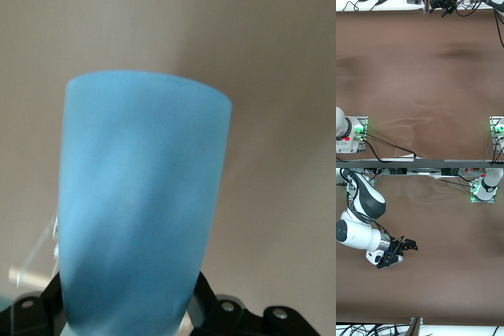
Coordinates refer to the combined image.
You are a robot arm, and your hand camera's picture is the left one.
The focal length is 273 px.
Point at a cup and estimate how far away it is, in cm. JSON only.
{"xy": [141, 211], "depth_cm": 10.8}
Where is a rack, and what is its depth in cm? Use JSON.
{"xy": [35, 256], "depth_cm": 54.2}
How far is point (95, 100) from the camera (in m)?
0.10
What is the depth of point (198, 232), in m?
0.12
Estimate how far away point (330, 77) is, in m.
0.39
